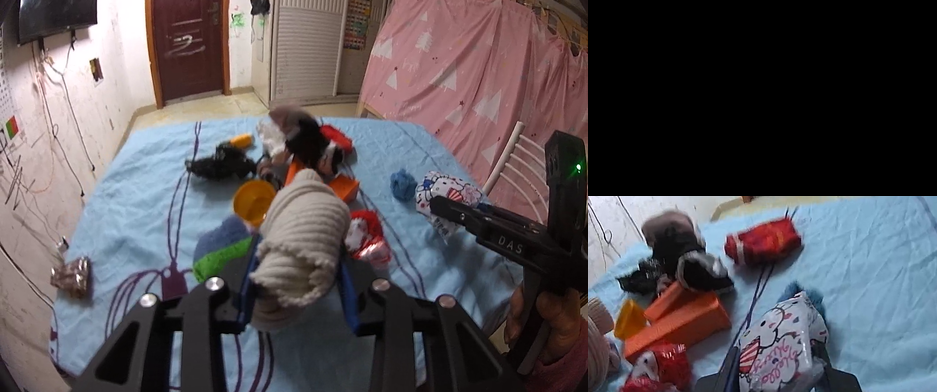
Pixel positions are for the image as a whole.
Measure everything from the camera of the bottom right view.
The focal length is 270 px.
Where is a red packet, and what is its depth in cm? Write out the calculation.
Location: (763, 242)
Opposite edges: (728, 257), (798, 232)
Size in the image = √((798 - 728)² + (257 - 232)²) = 74 px
True size ≈ 7.6 cm
Depth = focal length × true size / size in the image = 270 × 7.6 / 74 = 27.7 cm
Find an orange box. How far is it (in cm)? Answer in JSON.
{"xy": [682, 320], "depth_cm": 19.7}
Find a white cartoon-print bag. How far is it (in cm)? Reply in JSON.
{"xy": [778, 356], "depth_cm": 9.7}
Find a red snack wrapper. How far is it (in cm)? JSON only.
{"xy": [655, 377], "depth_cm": 15.5}
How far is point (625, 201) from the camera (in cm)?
134.9
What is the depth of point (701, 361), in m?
0.19
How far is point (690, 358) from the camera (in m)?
0.20
